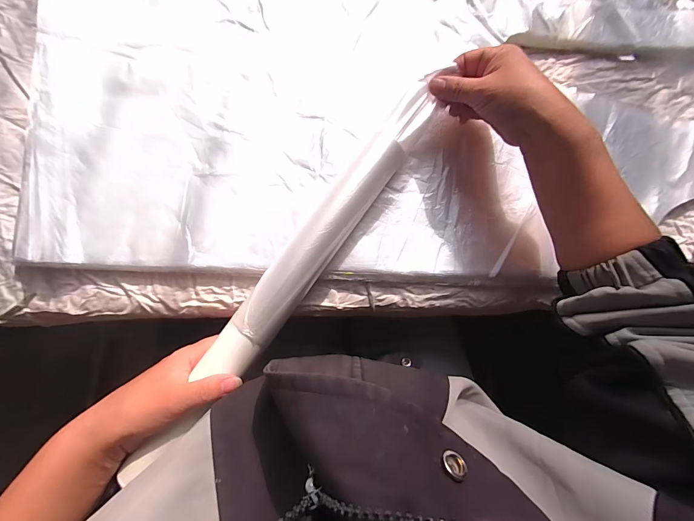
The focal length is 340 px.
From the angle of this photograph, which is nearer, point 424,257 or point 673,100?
point 424,257

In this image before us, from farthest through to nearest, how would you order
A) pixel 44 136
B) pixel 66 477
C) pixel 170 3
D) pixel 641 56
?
pixel 641 56, pixel 170 3, pixel 44 136, pixel 66 477

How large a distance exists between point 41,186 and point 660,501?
467 millimetres

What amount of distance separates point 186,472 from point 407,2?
0.449 meters

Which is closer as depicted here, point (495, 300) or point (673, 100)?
point (495, 300)

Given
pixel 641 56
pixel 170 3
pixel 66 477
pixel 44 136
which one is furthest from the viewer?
pixel 641 56

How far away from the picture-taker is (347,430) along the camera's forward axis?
0.138m

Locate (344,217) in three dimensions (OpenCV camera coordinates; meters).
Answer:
(-0.002, -0.038, 0.300)

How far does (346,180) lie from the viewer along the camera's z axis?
309 mm

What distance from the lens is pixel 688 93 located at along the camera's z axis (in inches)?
15.54

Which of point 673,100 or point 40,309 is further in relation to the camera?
point 673,100

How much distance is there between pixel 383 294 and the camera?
13.55 inches

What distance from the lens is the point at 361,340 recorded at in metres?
0.456

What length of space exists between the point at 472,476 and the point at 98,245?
33.8 cm

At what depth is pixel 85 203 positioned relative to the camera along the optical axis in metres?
0.305

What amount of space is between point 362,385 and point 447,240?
0.748 feet

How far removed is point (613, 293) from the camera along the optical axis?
243 mm

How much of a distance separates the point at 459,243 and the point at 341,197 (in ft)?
0.430

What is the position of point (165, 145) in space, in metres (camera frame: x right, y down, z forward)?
(-0.172, -0.109, 0.320)

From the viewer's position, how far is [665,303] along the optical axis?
0.226 metres

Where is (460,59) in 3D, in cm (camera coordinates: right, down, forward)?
(10.4, -18.4, 31.0)

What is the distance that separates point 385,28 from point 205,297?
12.95 inches

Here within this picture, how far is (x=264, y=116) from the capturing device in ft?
1.088
